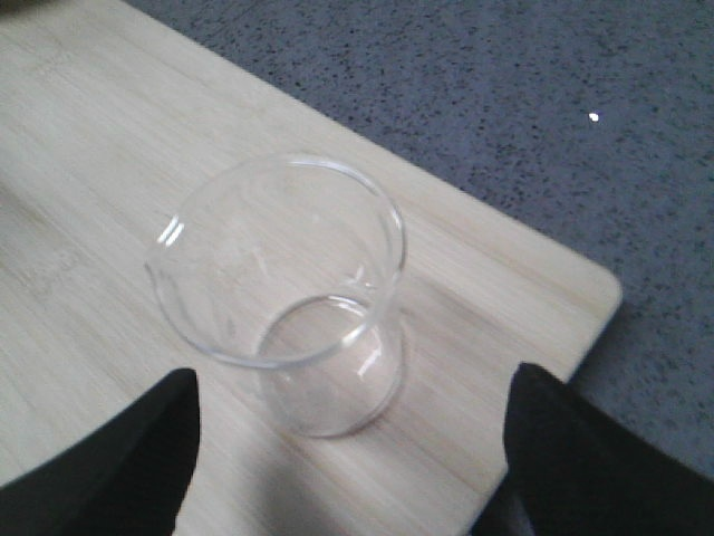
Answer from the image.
distance camera to the point at (500,367) - 15 centimetres
farthest of the point at (331,136) and the point at (185,400) - the point at (331,136)
camera-to-point at (443,34) distance - 26 centimetres
3D dist the point at (185,400) to the point at (152,118) - 15 centimetres
